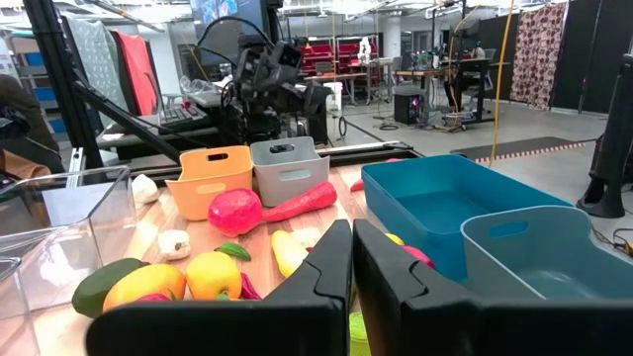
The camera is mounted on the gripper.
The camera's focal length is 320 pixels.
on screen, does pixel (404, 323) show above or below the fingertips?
Below.
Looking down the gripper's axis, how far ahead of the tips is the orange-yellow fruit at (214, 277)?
~0.173 m.
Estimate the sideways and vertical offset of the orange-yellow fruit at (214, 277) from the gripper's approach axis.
0.119 m left / 0.149 m down.
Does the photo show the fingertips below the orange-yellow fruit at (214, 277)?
No.
